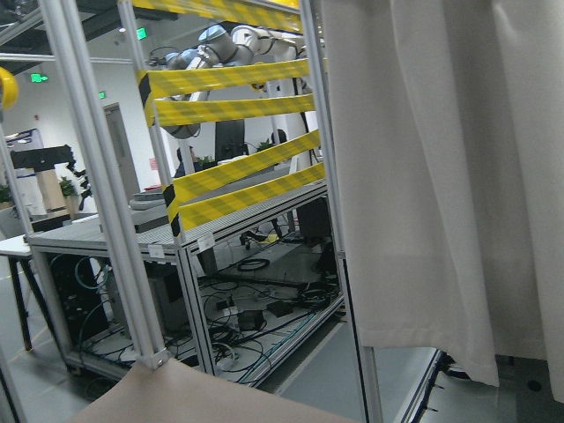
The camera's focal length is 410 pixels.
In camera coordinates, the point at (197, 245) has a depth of 1501 mm.
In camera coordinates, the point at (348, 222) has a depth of 987 mm.
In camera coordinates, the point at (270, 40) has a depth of 2081 mm.
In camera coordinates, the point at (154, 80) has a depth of 1378 mm.
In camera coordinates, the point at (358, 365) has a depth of 1133 mm.
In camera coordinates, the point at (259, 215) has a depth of 1789 mm.
